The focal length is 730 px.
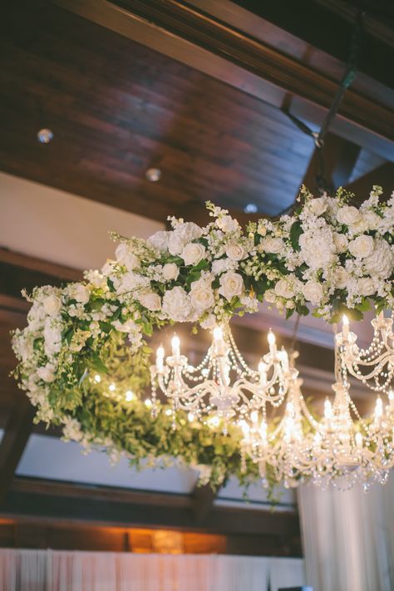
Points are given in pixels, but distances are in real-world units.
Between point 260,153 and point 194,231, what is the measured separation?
290 centimetres

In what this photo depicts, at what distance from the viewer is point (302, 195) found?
3.42 meters

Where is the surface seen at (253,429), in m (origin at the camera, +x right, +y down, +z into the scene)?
(0.40, 0.95, 5.20)

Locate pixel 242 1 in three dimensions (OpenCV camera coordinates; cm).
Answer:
(22, -141, 352)

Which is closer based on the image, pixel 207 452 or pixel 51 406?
pixel 51 406

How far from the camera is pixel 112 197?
19.9ft

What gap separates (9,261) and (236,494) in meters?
5.17

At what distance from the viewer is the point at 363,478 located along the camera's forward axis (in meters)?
5.08

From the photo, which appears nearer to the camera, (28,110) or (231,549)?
(28,110)

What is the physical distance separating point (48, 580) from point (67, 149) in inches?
165

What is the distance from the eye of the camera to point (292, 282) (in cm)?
320

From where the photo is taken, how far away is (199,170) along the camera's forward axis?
601 cm

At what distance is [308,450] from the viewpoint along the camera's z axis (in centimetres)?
516

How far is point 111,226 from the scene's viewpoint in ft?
20.1

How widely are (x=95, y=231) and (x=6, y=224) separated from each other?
754mm

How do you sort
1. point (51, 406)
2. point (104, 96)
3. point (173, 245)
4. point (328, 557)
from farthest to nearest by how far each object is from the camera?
point (328, 557), point (104, 96), point (51, 406), point (173, 245)

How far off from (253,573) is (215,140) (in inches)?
211

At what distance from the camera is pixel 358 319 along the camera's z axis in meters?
3.20

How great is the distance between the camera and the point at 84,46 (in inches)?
191

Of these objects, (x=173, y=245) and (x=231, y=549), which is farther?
(x=231, y=549)

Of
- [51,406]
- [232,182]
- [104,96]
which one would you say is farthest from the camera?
[232,182]

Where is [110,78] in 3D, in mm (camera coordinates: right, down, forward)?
(-603, -1506, 5082)

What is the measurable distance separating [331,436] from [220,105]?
253cm
